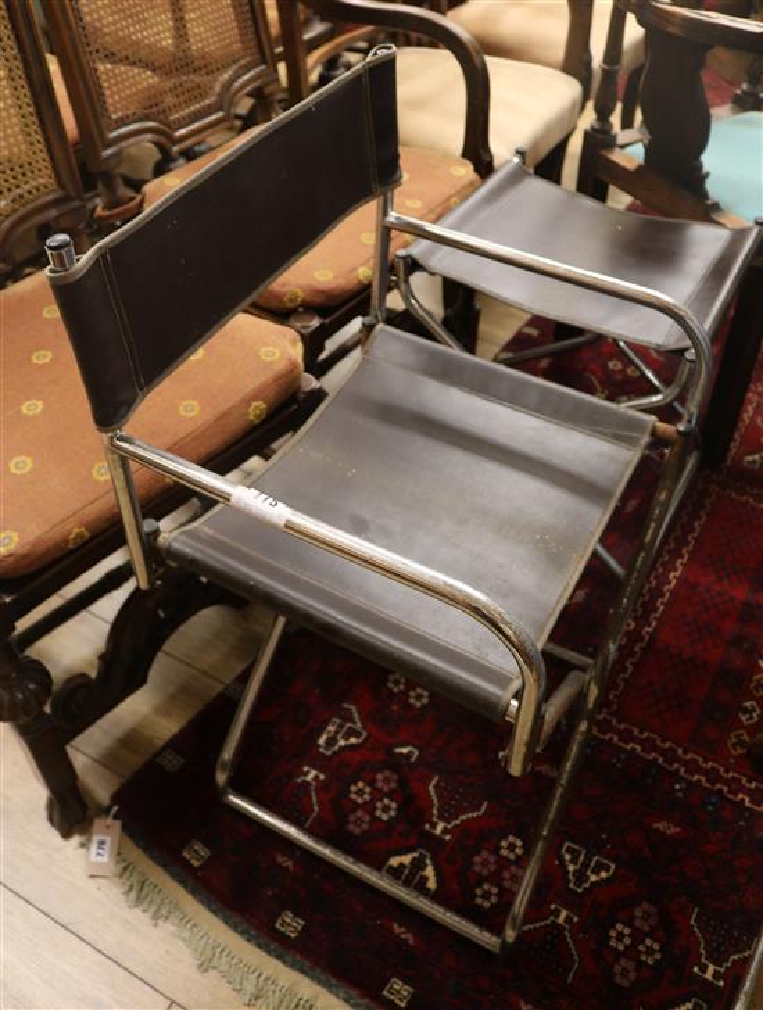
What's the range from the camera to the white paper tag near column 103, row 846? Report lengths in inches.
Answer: About 61.9 in from the camera.
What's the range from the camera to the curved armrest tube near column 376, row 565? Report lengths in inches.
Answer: About 46.4 in from the camera.
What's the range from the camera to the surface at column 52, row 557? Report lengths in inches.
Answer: About 54.5 in from the camera.
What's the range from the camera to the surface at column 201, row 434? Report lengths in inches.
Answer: About 58.8 in from the camera.
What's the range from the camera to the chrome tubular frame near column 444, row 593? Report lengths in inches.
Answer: About 45.8 in from the camera.
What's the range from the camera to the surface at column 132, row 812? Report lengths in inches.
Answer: About 62.7 in from the camera.
